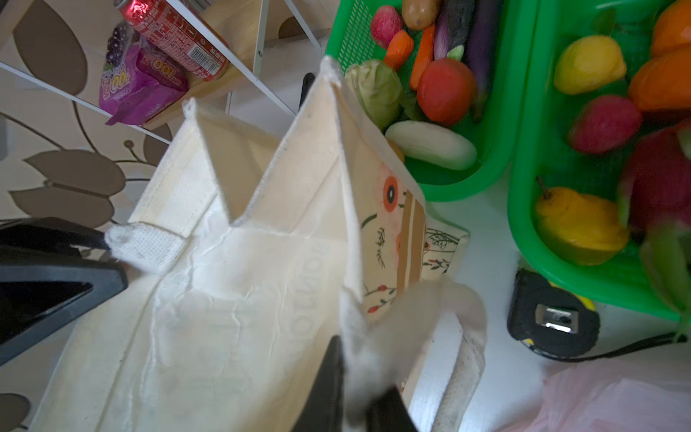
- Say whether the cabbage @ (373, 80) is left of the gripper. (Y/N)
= N
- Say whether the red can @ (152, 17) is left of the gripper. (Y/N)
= Y
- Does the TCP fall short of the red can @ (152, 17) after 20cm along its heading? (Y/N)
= Y
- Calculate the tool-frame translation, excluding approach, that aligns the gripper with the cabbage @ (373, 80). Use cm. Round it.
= 3 right / 9 up
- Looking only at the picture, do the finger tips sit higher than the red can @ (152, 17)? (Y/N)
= N
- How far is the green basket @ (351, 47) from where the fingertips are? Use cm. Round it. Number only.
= 42
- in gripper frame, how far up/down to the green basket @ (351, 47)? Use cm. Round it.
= 13 up
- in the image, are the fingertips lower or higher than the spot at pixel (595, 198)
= lower
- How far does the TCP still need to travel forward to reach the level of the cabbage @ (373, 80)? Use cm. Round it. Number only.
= 29
